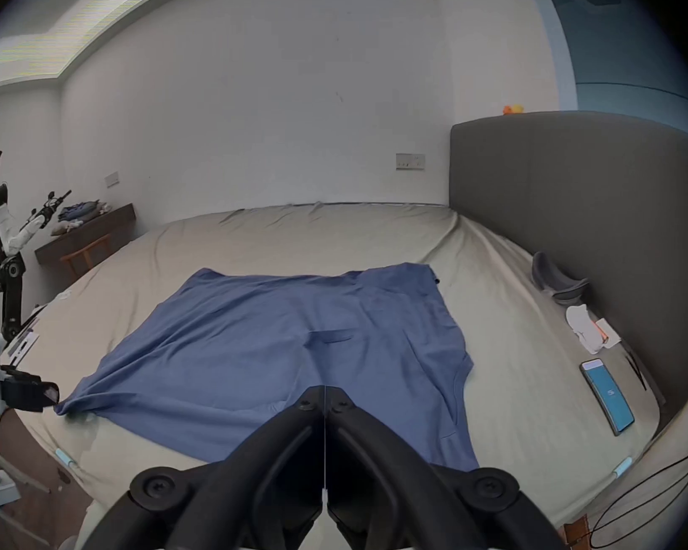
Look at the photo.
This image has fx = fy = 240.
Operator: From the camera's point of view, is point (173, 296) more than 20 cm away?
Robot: Yes.
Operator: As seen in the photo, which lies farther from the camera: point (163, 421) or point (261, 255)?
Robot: Point (261, 255).
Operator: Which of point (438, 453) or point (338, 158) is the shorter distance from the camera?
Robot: Point (438, 453).
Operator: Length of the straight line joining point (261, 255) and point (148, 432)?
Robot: 60.1 cm.
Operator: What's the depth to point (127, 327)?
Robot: 40.3 cm.
